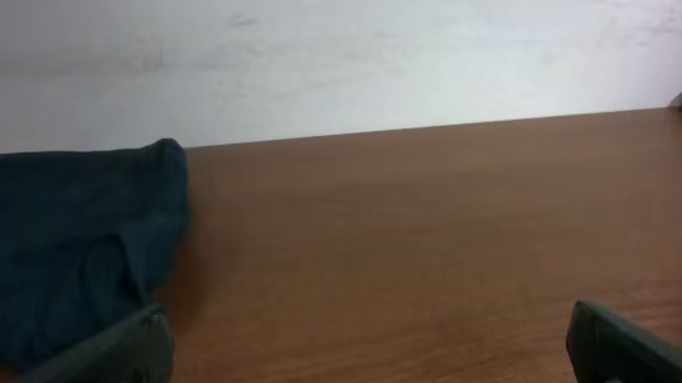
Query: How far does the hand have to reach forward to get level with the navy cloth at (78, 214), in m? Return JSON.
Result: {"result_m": 0.243}
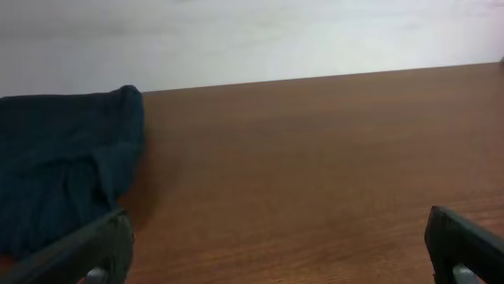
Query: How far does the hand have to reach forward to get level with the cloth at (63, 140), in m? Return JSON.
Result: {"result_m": 0.249}
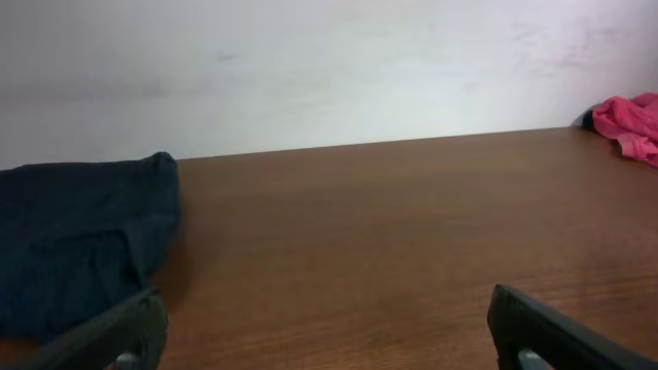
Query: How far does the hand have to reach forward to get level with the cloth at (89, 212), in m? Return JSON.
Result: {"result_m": 0.249}
